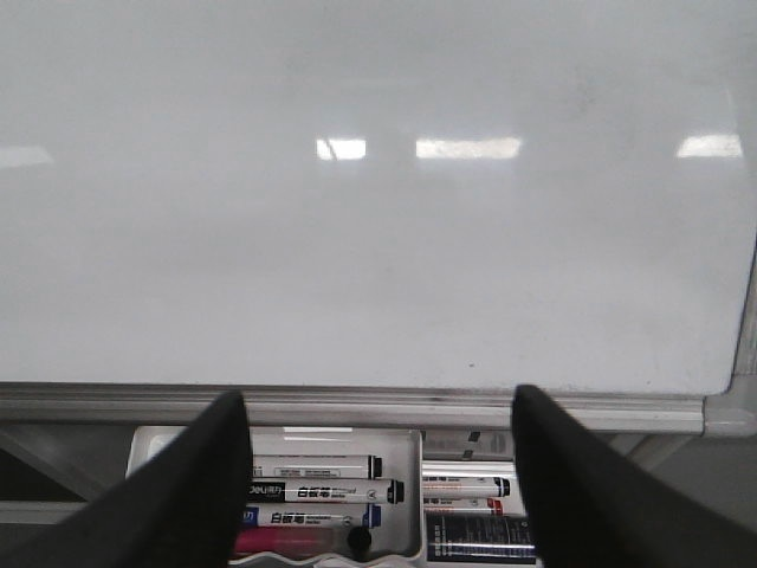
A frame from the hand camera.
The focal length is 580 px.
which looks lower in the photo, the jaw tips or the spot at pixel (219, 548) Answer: The spot at pixel (219, 548).
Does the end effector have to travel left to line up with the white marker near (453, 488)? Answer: No.
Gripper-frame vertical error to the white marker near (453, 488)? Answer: 26.0 cm down.
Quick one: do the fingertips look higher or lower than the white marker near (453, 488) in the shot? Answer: Higher.
